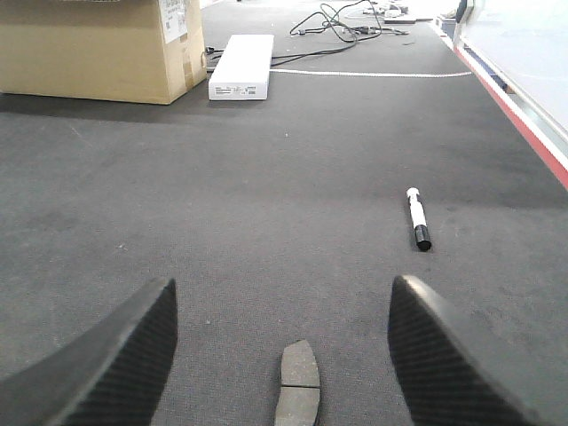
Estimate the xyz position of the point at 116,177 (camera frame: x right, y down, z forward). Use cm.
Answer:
(-27.1, -3.4, 71.1)

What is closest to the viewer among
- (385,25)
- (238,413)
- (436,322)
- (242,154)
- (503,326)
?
(436,322)

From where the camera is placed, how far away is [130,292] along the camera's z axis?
0.478m

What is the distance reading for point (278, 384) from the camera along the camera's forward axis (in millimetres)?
379

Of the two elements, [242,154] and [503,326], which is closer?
[503,326]

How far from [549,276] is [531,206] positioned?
16.2 cm

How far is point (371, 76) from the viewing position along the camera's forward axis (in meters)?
1.238

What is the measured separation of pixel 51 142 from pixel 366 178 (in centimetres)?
59.3

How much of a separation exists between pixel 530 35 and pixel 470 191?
607 millimetres

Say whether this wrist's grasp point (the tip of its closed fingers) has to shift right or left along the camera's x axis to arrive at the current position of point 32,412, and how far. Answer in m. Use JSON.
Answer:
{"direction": "left", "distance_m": 0.035}

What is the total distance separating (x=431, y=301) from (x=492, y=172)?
0.695 meters

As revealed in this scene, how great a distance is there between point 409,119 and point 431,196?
329mm

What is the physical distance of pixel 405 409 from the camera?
35.9 centimetres

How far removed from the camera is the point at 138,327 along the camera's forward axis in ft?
0.298

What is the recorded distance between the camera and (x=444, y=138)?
846 mm

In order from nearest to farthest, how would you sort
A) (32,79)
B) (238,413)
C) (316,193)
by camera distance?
(238,413) < (316,193) < (32,79)

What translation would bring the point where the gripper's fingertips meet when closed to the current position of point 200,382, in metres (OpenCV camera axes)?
(-0.073, 0.128, 0.260)

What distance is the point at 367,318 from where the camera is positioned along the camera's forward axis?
1.455ft

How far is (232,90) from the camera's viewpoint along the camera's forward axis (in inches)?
41.00

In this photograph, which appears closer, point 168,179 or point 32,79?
point 168,179

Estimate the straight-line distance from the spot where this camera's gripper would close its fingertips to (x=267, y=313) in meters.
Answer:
0.340

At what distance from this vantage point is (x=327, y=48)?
5.124 feet

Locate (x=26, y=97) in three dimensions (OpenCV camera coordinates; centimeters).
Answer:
(-63.0, -24.8, 107.8)

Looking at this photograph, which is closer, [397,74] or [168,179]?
[168,179]

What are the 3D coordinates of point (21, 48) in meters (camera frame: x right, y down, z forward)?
(-0.603, -0.345, 1.013)

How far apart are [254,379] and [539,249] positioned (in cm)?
38.4

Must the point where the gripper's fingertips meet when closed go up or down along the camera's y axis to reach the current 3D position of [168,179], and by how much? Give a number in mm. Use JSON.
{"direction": "up", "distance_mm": 61}
